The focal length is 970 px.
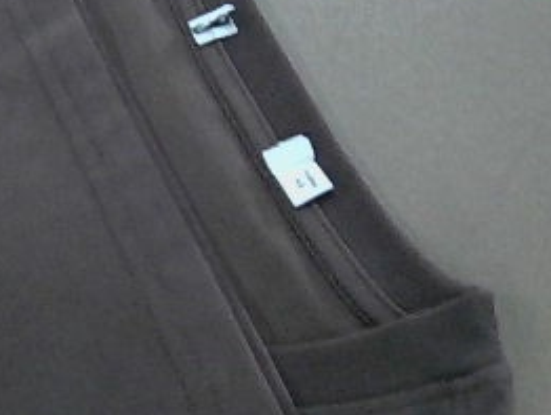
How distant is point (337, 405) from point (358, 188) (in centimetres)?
5.9

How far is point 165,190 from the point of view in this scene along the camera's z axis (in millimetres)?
277

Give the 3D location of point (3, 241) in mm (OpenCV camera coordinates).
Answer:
(-79, 10, 278)

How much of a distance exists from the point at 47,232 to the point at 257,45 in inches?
3.26

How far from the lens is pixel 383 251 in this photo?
0.862ft

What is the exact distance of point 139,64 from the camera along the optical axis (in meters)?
0.292

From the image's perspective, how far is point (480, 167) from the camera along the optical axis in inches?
10.55

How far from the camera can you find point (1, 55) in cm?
29.9

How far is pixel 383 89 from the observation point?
0.279 metres

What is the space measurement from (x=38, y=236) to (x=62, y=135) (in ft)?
0.105

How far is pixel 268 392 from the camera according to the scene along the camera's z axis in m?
0.254

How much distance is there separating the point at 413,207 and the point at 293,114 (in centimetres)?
4.3

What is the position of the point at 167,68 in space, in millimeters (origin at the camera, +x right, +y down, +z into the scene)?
(-32, -42, 290)

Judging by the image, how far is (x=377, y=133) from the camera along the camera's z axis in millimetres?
275

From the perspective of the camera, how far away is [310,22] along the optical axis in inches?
11.39

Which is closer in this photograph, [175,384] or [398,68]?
[175,384]

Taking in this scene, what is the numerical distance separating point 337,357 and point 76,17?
5.23 inches

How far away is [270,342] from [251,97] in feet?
0.235

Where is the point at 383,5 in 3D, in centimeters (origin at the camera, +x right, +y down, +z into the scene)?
(3.1, -5.9, 28.8)

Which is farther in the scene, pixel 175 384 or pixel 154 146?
pixel 154 146
